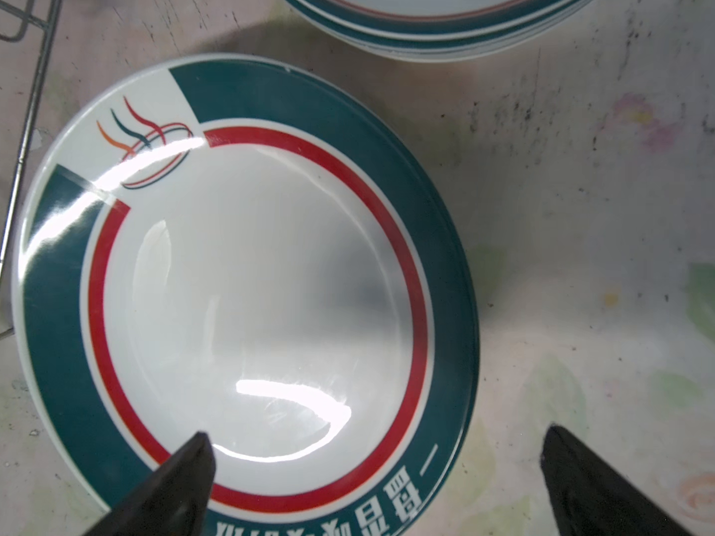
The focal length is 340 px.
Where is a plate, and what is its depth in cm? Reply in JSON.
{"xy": [242, 289], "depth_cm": 16.2}
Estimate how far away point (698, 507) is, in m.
0.150
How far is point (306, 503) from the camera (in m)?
0.149
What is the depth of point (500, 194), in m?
0.150
